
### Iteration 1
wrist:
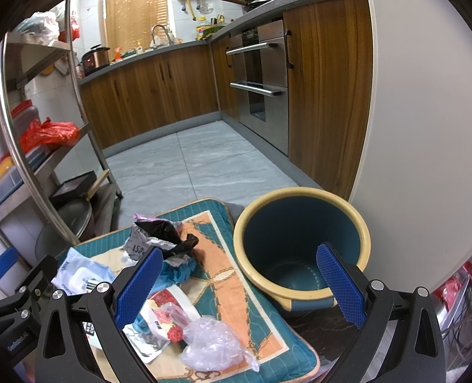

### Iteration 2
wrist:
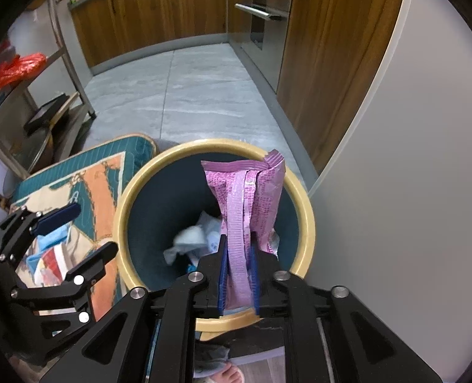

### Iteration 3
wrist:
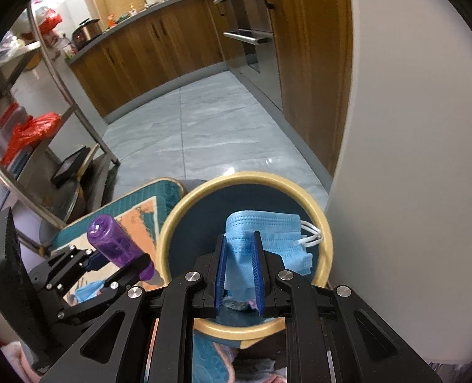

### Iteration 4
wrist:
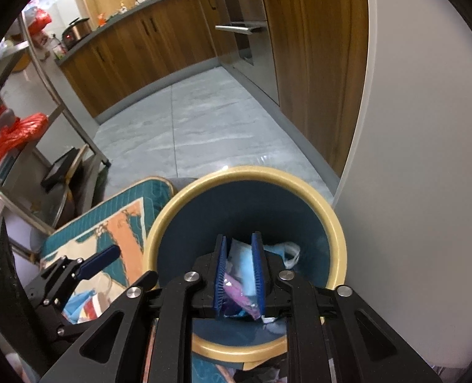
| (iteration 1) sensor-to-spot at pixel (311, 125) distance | 23.2 in |
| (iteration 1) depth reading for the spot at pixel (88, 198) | 23.6 in |
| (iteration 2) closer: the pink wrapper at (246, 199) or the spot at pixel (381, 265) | The pink wrapper at (246, 199) |
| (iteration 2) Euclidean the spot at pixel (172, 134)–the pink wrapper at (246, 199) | 24.8 in |
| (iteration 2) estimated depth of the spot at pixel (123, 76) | 38.4 in |
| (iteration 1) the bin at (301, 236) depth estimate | 18.0 in |
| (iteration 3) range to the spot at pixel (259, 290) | 2.9 in |
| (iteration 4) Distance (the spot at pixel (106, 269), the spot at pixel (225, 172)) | 10.9 in |
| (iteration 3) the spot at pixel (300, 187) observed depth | 10.8 in |
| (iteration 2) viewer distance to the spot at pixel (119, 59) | 41.4 in |
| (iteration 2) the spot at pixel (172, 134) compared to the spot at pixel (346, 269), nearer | The spot at pixel (346, 269) |
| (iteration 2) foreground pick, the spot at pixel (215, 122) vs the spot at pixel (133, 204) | The spot at pixel (133, 204) |
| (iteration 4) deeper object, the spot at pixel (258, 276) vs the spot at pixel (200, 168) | The spot at pixel (200, 168) |
